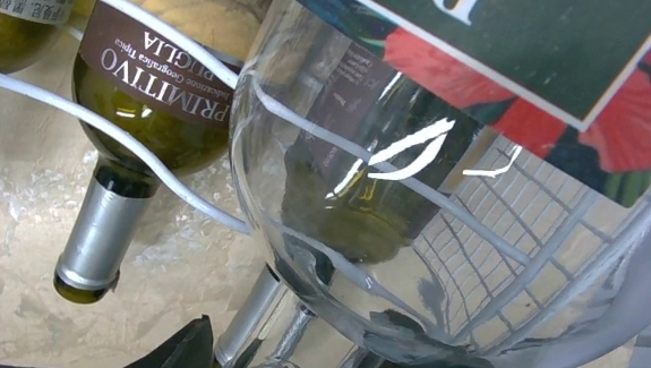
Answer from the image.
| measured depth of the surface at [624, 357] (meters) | 0.289 |
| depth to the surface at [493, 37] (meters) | 0.072 |
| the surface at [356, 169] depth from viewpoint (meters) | 0.086 |
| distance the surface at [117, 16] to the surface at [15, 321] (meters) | 0.237 |
